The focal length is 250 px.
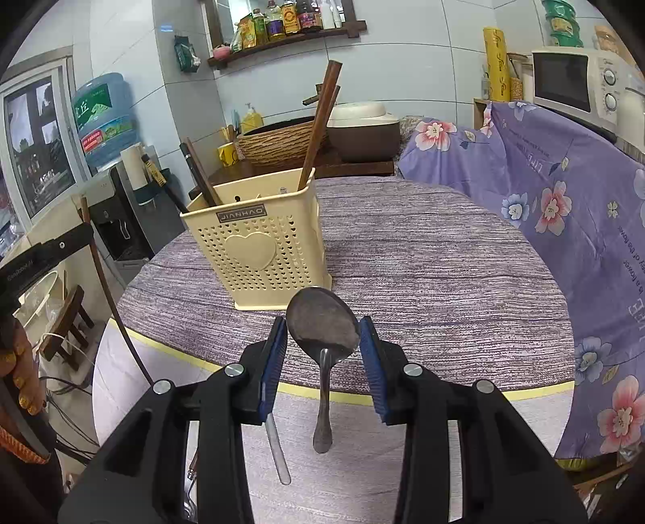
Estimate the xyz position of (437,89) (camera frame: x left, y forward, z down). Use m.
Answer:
(-0.545, 0.881, -0.813)

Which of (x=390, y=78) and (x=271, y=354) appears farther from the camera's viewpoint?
(x=390, y=78)

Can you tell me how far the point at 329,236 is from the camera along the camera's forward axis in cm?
42.8

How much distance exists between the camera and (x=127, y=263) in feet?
2.90

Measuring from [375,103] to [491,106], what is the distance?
0.56 metres

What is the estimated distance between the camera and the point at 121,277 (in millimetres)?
957

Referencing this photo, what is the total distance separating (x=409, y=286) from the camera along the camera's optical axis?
30.4 cm

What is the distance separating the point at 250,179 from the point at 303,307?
0.21 meters

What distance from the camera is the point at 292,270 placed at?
27.1cm

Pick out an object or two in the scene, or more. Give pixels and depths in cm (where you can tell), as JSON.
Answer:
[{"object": "metal spoon", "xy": [323, 319], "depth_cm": 11.7}, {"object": "purple floral cloth", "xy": [564, 194]}, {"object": "cream perforated utensil holder", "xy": [258, 250], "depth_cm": 25.2}]

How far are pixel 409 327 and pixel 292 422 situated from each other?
0.16 metres

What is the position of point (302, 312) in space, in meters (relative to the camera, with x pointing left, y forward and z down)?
(0.010, 0.118, 0.025)

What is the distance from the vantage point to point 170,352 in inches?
10.92

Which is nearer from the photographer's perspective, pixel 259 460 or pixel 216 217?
pixel 259 460

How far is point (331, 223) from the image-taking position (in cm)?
46.0

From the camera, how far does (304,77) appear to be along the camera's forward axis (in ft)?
3.08

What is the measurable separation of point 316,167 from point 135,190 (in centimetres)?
69.4

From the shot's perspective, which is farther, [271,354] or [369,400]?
[369,400]
